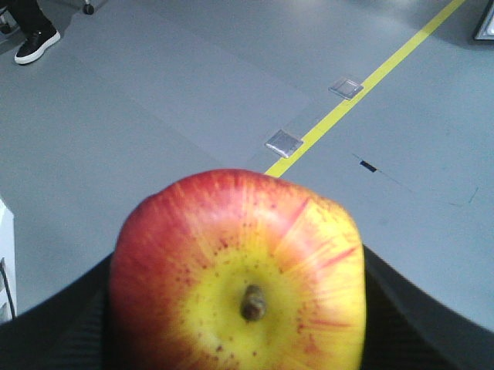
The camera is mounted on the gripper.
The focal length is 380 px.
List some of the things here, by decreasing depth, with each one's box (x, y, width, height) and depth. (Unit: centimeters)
black shoe: [15, 26, 45, 39], 195.9 cm
metal floor socket cover: [330, 77, 33, 23], 177.5 cm
metal floor socket cover: [265, 130, 38, 28], 158.1 cm

